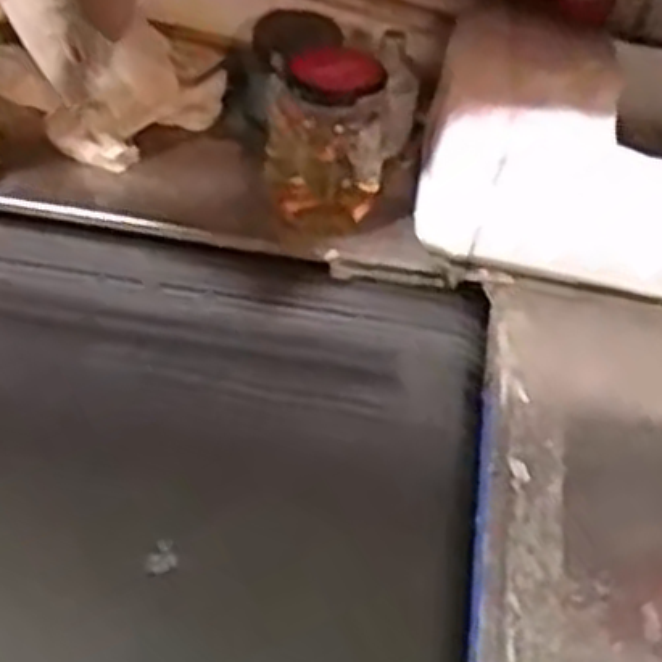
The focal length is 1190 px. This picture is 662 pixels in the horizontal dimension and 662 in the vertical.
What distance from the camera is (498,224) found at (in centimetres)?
84.8

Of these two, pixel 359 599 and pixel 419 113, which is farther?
pixel 419 113

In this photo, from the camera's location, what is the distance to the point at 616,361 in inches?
33.43

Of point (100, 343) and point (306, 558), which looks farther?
point (100, 343)

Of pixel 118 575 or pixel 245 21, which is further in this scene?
pixel 245 21

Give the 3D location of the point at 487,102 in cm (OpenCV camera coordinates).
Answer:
(10.1, -15.0, 79.6)

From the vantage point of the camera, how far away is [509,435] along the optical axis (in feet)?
2.503

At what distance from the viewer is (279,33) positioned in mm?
978

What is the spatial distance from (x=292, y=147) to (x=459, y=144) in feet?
0.402

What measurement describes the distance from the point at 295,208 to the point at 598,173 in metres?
0.219

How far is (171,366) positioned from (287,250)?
14.2cm

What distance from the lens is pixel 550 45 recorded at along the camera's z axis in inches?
34.11

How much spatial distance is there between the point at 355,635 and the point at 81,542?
0.171 m

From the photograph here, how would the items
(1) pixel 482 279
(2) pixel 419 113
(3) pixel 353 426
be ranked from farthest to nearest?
(2) pixel 419 113
(1) pixel 482 279
(3) pixel 353 426

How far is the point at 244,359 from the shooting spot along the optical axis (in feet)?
2.627

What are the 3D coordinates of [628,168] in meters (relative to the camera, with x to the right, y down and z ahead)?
(0.195, -0.107, 0.812)

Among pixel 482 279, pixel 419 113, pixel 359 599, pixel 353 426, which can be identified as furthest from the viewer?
pixel 419 113

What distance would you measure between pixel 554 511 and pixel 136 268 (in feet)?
1.098

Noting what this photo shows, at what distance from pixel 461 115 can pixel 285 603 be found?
341mm

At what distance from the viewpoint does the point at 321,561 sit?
2.287 feet

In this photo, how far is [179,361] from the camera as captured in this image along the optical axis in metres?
0.789

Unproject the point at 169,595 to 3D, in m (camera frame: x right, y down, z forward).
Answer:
(-0.093, 0.153, 0.681)

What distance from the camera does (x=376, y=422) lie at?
0.784m
